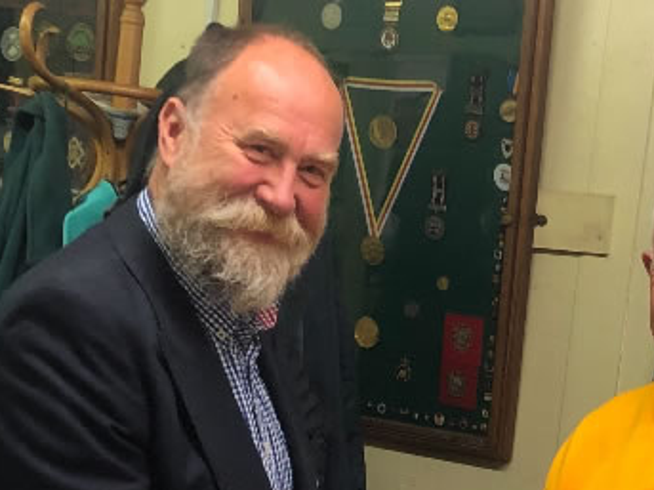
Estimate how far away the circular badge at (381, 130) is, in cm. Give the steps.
Edges: (383, 114), (383, 150)
Physical size ≈ 7.4 cm
Size in the image = 150 - 114 = 36 px
Focal length ≈ 1100 px
Depth = focal length · physical size / size in the image = 1100 · 7.4 / 36 = 226.1 cm
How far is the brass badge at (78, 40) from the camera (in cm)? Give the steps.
Edges: (80, 22), (80, 62)
Physical size ≈ 9.2 cm
Size in the image = 62 - 22 = 40 px
Depth = focal length · physical size / size in the image = 1100 · 9.2 / 40 = 253.0 cm
